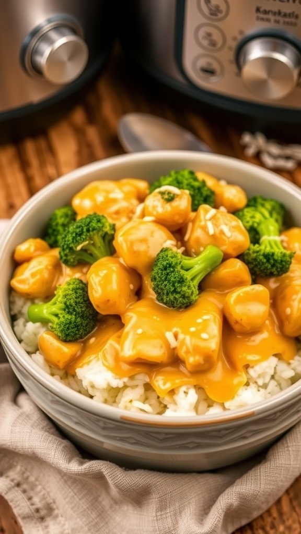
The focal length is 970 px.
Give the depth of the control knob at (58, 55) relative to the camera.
60.8 cm
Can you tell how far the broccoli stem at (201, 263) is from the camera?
50.2 cm
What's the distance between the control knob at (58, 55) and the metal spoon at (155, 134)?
11.0 cm
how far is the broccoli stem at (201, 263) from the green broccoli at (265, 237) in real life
5.2 cm
